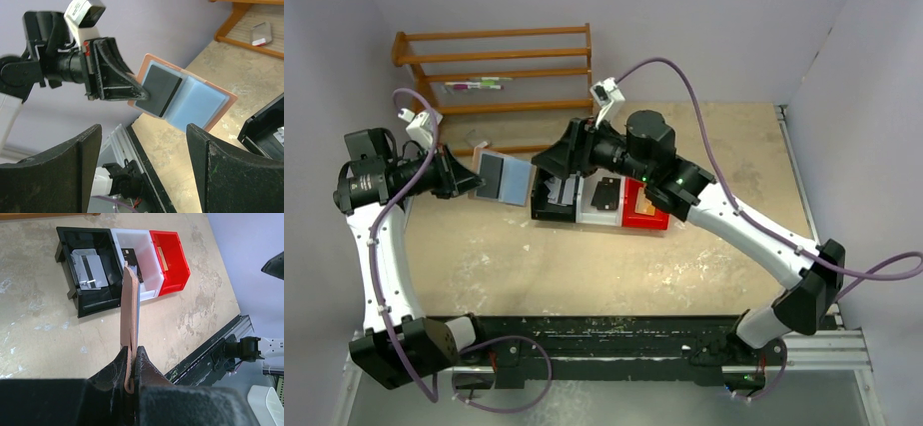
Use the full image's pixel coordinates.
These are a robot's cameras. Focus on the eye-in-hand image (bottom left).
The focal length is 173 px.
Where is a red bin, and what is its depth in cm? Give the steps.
Pixel: (177, 264)
Edge pixels: (166, 231), (176, 292)
Apparent span = √((176 − 166)² + (292 − 231)²) = 62 px
True span ≈ 18.6 cm
Distance = focal length × true span / apparent span = 173 × 18.6 / 62 = 51.9 cm
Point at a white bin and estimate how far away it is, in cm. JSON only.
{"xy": [148, 253], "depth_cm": 48.4}
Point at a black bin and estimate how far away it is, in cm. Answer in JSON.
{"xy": [66, 254], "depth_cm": 33.5}
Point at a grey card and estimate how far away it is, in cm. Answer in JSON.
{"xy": [90, 272], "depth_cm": 43.2}
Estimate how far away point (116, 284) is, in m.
0.43
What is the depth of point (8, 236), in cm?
35.1
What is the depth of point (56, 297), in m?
0.39
